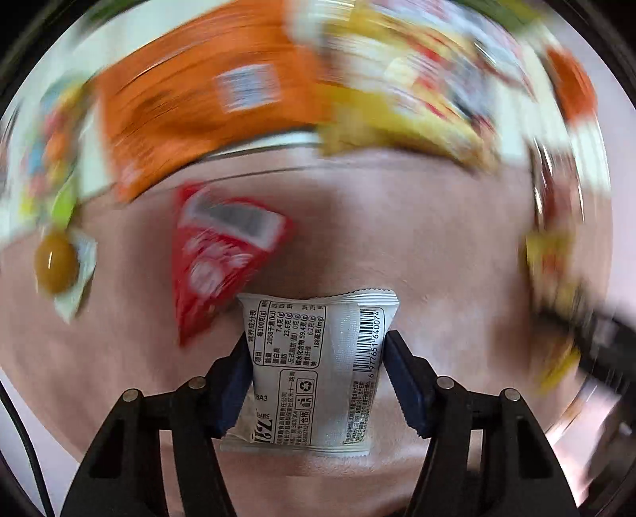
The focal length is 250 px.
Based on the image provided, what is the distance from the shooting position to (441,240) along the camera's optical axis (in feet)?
0.39

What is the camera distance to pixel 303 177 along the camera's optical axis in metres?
0.11

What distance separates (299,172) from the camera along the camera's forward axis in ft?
0.36

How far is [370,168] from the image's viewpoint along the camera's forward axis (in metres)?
0.11

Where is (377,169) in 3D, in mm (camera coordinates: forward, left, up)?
(111, -29, 49)

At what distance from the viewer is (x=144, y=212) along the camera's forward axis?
0.11 meters

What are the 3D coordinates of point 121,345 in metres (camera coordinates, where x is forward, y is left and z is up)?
(0.120, 0.134, -0.051)

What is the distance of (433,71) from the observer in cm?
9.1

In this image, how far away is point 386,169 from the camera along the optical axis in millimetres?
111

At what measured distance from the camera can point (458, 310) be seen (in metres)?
0.13

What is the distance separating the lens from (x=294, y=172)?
0.363ft
